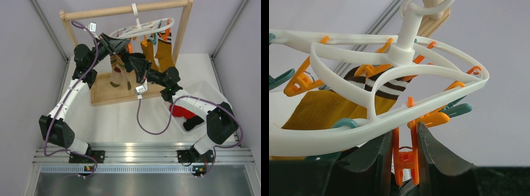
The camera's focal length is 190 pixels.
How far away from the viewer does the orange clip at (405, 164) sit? About 134 millimetres
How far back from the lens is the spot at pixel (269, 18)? About 455 millimetres
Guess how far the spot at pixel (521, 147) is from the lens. About 723 millimetres
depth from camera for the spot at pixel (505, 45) About 693 millimetres
